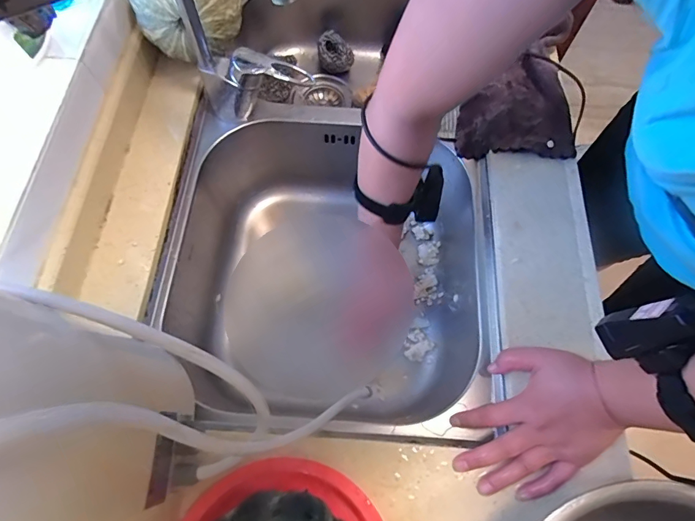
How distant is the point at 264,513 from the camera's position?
28.1 centimetres

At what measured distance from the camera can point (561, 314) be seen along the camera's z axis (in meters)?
0.453

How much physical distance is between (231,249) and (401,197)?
1.084ft

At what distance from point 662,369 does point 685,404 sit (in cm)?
2.6

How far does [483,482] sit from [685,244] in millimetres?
305

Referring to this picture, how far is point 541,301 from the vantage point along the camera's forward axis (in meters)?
0.459

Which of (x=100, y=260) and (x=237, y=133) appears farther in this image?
(x=237, y=133)

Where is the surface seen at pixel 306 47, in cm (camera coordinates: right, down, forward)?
(-7.7, -40.1, 76.5)

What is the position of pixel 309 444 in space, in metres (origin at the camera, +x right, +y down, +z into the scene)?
(-0.038, 0.184, 0.405)

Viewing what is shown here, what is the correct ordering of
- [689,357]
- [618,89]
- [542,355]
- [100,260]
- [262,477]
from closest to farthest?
1. [689,357]
2. [262,477]
3. [542,355]
4. [100,260]
5. [618,89]

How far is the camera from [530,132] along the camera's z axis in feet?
1.744

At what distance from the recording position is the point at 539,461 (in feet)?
1.240

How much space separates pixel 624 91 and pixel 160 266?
159.3cm

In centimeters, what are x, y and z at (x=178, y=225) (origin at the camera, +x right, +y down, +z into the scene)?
(-21.6, -4.5, 51.9)

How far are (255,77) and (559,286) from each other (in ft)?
1.479

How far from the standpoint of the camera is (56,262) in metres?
0.428

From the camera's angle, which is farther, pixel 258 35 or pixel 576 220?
pixel 258 35

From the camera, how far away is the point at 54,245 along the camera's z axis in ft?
1.413

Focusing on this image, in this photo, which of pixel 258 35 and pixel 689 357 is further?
pixel 258 35

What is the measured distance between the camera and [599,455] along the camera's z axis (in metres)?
0.386

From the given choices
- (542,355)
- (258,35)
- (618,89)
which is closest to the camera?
(542,355)

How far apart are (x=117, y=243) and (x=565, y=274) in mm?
529

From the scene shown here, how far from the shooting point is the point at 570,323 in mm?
449
